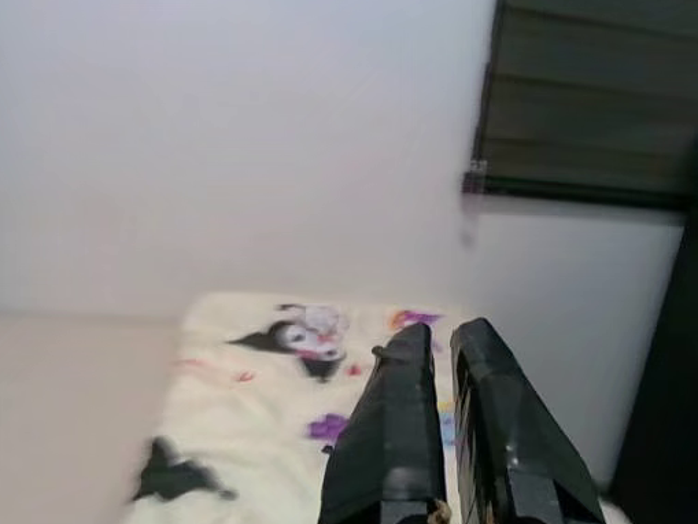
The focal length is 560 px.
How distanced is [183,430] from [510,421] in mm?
729

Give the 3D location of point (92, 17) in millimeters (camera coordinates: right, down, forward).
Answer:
(-419, -401, 949)

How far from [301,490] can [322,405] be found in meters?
0.201

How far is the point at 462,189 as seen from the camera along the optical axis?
1.115 metres

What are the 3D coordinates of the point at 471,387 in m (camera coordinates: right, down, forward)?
(0.018, 0.019, 0.081)

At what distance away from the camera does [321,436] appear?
2.481 feet

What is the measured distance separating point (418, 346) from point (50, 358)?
101.5 cm

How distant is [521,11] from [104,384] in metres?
0.957

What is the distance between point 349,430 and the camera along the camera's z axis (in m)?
0.077

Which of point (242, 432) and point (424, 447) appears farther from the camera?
point (242, 432)

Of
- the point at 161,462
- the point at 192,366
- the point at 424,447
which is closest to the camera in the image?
the point at 424,447

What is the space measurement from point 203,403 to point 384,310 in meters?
0.441

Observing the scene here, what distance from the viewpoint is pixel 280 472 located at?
2.186ft

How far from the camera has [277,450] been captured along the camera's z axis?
71.5 cm

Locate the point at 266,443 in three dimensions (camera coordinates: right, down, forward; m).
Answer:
(-0.107, 0.236, 0.728)

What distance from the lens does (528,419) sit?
7.2 cm

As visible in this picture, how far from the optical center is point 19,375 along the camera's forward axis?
0.908 meters

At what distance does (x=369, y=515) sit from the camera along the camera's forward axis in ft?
0.208

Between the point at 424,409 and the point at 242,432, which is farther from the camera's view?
the point at 242,432

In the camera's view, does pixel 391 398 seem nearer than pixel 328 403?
Yes

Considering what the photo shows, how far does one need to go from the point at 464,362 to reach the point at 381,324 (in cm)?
100.1

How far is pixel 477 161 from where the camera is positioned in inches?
42.75

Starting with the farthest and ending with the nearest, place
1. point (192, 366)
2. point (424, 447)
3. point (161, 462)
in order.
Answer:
point (192, 366) → point (161, 462) → point (424, 447)
